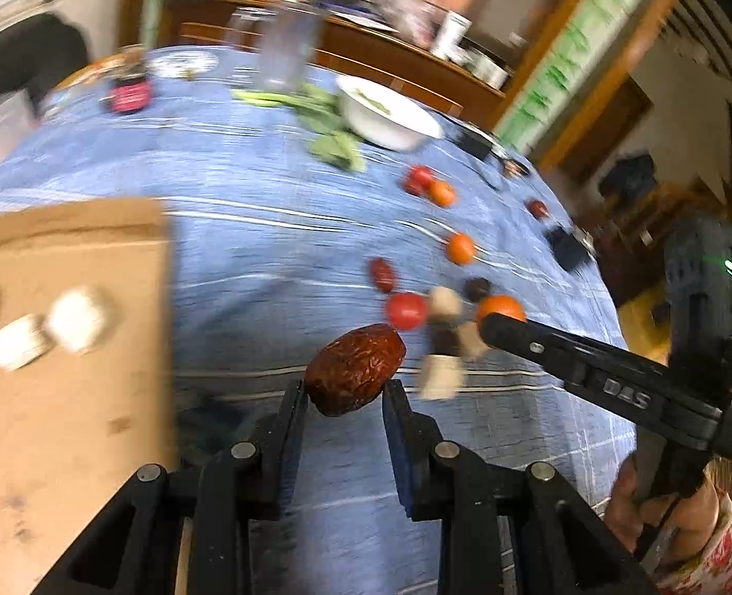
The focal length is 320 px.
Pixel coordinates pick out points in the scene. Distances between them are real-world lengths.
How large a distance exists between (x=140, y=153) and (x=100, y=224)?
0.097 meters

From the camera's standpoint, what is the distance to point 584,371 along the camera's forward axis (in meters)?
0.108

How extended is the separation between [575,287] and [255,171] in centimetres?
46.2

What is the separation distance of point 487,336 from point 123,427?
0.699 feet

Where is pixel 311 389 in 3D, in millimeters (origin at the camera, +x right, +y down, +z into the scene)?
(-20, 34, 113)

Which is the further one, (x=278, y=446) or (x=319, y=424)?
(x=319, y=424)

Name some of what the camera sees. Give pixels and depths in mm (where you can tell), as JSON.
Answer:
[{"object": "cardboard box", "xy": [61, 319]}, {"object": "wrinkled red date", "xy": [355, 369], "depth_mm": 113}]

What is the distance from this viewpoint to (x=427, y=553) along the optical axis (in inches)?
6.07

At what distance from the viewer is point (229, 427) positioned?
0.518 ft

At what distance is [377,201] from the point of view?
316mm

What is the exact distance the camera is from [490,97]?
79.5cm

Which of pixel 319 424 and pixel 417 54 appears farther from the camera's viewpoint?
pixel 417 54

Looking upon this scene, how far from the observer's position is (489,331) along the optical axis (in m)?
0.174

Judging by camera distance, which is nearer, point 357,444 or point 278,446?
point 278,446

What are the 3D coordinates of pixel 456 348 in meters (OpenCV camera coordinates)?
(0.072, 0.041, 0.246)

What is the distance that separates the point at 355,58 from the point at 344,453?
3.149 ft

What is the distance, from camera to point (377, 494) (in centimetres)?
16.8

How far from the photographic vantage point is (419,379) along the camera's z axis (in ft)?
0.724
